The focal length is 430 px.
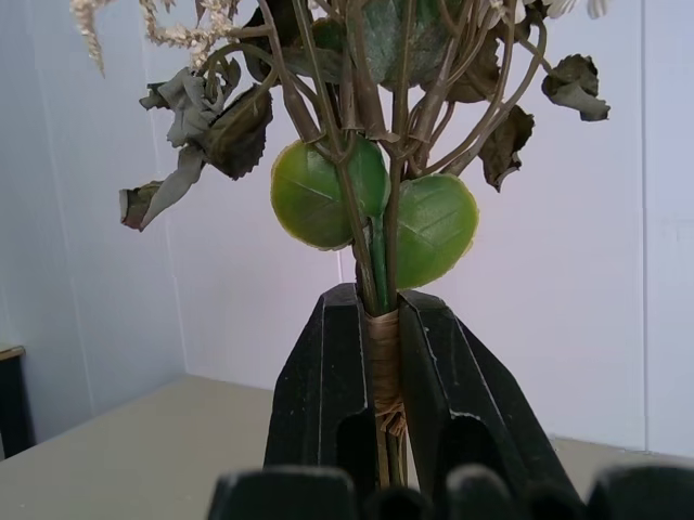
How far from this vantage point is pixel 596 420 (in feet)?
1.729

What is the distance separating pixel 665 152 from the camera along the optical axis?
46.1cm

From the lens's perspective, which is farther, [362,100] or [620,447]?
[620,447]

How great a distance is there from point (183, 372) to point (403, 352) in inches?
35.49

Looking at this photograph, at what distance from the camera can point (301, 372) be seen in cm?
6.7

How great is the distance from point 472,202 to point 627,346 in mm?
515

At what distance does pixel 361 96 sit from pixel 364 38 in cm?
1.2

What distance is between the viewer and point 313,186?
94mm

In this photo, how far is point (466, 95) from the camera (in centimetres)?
11.6

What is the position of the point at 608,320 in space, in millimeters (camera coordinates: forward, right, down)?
(506, 318, 73)

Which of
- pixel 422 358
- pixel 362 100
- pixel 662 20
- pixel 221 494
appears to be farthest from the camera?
pixel 662 20

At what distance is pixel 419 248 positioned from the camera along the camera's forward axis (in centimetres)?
9.8

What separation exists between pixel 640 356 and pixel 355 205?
548 millimetres

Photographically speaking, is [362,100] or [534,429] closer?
[534,429]

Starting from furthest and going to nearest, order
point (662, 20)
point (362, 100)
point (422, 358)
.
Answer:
1. point (662, 20)
2. point (362, 100)
3. point (422, 358)

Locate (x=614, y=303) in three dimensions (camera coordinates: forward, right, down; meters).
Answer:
(0.502, 0.322, 0.053)

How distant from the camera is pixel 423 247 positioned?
0.320 ft

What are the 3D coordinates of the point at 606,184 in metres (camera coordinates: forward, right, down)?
(0.490, 0.306, -0.086)

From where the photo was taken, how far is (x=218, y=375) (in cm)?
84.1

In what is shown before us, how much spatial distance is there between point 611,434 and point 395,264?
1.887 ft

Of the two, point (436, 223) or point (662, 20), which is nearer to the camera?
point (436, 223)

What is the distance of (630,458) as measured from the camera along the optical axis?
50.4 cm

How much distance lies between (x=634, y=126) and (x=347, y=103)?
513mm
